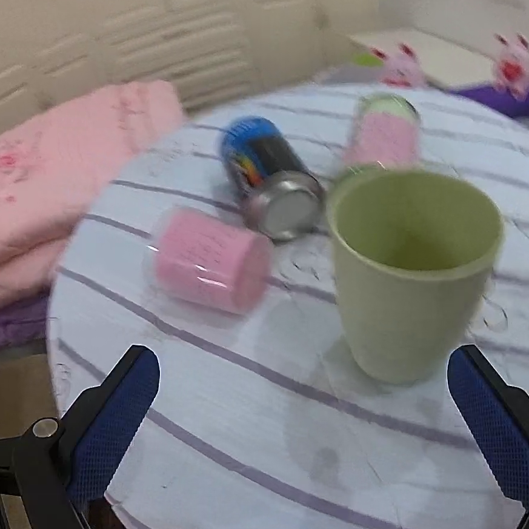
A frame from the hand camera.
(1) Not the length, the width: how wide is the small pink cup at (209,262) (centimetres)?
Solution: 5.6 centimetres
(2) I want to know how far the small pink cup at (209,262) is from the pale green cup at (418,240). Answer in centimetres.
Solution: 12.6 centimetres
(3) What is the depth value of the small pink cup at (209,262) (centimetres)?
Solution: 22.7 centimetres
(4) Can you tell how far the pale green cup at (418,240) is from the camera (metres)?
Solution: 0.205 metres
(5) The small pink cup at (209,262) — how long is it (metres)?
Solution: 0.080 metres
